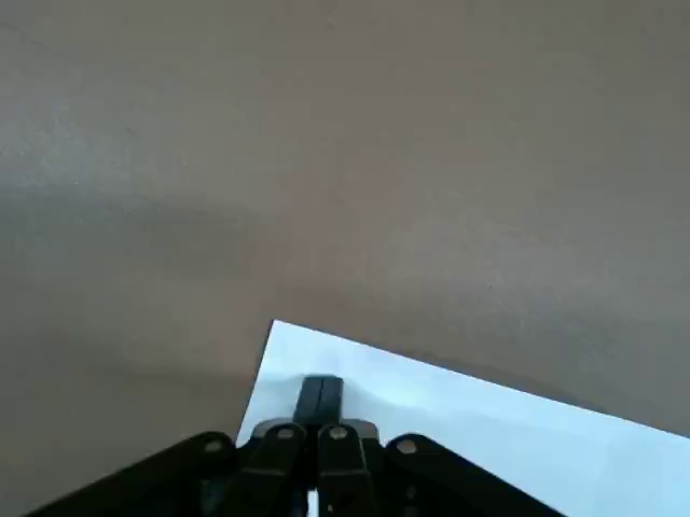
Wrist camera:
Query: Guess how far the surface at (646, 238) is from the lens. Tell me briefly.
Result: The distance from the camera to the surface at (646, 238) is 172 mm.
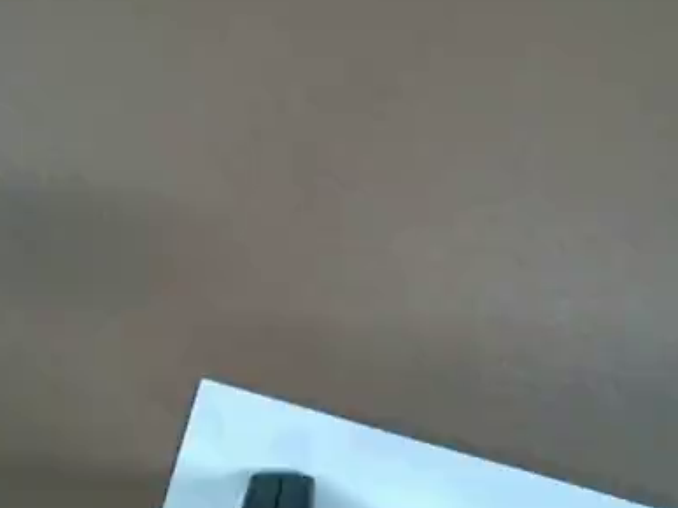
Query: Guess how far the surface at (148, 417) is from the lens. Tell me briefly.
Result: The distance from the camera to the surface at (148, 417) is 154 mm.
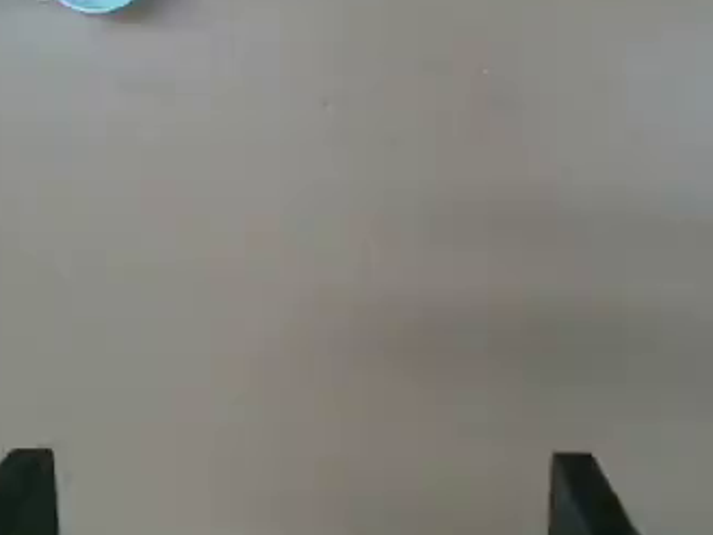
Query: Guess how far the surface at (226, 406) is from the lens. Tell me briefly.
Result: The distance from the camera to the surface at (226, 406) is 631 mm.
